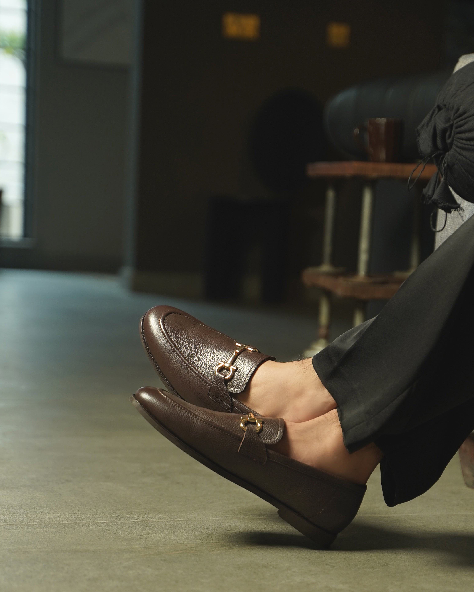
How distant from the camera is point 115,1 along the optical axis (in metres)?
6.25

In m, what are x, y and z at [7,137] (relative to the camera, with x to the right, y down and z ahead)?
(-1.86, -1.28, 6.61)

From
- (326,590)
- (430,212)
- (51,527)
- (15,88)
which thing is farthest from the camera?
(15,88)

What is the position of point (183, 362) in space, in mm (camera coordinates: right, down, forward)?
(-68, 85, 1027)

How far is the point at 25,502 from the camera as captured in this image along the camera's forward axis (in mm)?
1065

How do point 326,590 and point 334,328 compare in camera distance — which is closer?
point 326,590

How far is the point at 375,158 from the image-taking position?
234 centimetres

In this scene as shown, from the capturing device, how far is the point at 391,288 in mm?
2238

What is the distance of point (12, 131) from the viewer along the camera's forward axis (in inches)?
260

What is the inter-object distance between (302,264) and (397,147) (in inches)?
102

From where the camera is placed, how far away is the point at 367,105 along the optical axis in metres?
2.56

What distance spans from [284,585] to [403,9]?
15.9ft

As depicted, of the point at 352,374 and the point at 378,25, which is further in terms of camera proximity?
the point at 378,25

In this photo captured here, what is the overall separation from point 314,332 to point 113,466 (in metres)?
2.10

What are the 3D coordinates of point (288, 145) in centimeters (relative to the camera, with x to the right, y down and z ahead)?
(31, -91, 486)

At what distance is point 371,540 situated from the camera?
0.97m

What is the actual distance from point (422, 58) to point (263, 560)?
4.76 meters

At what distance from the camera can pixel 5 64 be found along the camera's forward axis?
21.4 feet

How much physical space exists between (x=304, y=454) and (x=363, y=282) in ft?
4.64

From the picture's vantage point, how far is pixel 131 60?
5.46 meters

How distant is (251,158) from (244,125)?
20 cm

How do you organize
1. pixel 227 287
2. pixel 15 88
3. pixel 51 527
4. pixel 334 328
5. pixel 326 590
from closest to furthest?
1. pixel 326 590
2. pixel 51 527
3. pixel 334 328
4. pixel 227 287
5. pixel 15 88
